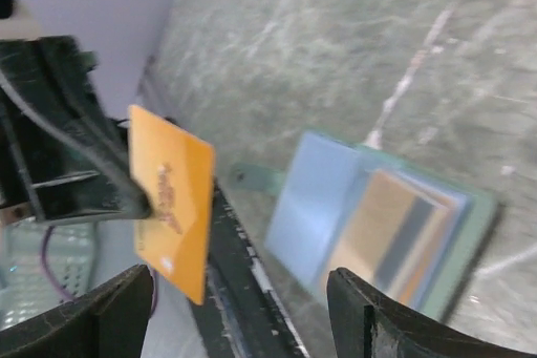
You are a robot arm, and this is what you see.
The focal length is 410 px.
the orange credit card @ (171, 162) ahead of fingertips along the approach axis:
5 cm
